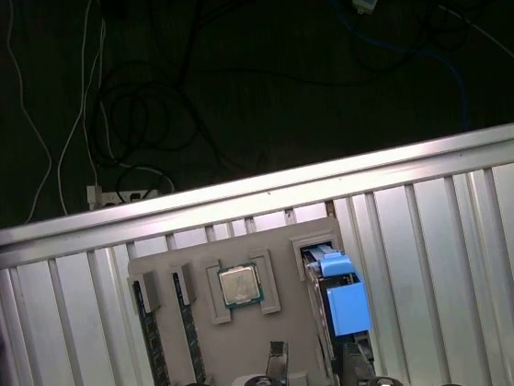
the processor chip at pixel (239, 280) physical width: 34 mm
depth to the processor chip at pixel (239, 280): 336 mm
